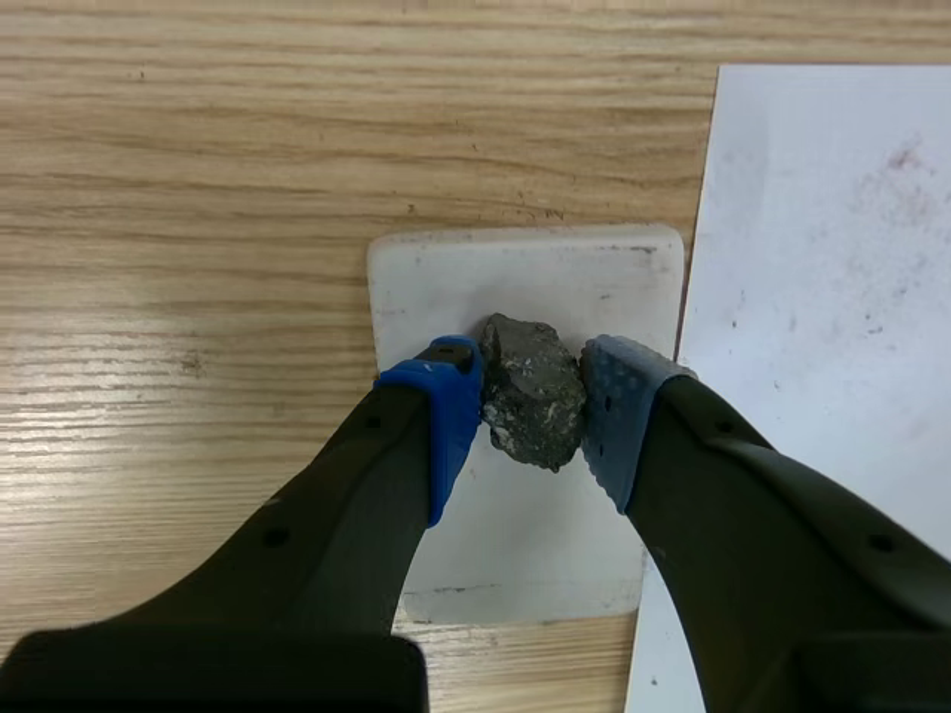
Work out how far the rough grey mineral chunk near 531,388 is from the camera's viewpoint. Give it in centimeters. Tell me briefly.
The z-distance from the camera to the rough grey mineral chunk near 531,388 is 12.8cm.
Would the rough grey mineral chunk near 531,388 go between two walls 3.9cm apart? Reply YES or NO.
YES
